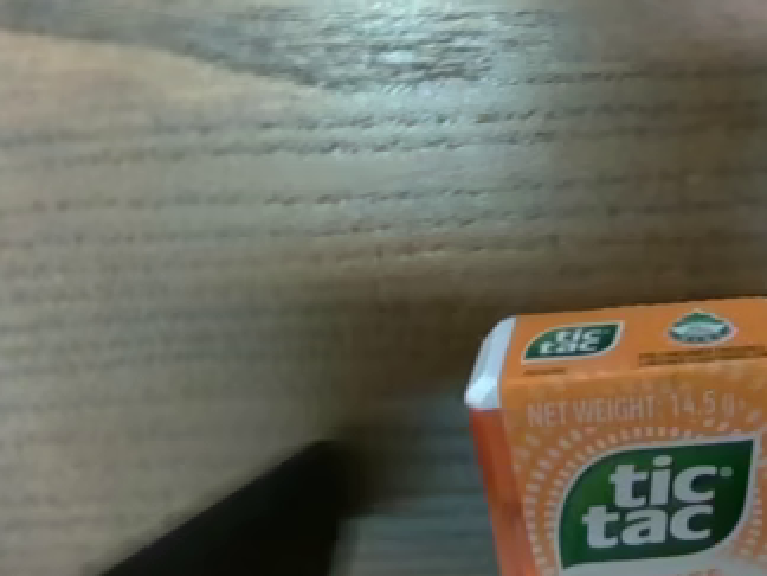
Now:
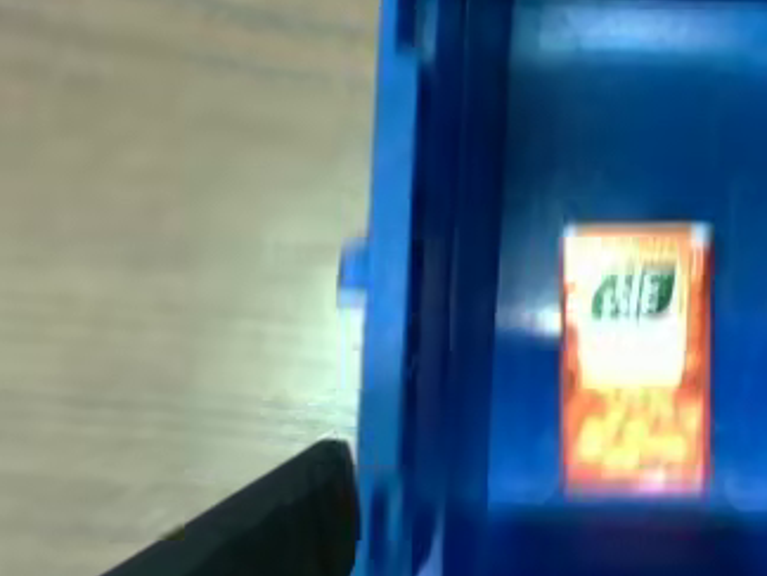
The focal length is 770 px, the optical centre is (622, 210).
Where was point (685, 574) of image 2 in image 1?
out of view
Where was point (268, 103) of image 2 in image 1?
out of view
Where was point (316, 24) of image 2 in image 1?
out of view
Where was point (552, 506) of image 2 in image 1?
out of view
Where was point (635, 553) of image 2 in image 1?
out of view
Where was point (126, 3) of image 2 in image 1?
out of view
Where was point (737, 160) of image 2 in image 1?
out of view
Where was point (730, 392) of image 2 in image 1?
out of view
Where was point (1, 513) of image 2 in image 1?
out of view
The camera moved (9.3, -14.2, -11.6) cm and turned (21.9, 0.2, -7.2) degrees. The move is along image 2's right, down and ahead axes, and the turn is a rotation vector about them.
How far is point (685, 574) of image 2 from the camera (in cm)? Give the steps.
Same point in image 1: out of view, so can't triangulate
Estimated depth ≈ 18.2 cm
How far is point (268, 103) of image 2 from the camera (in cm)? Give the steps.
Same point in image 1: out of view, so can't triangulate
Estimated depth ≈ 21.3 cm
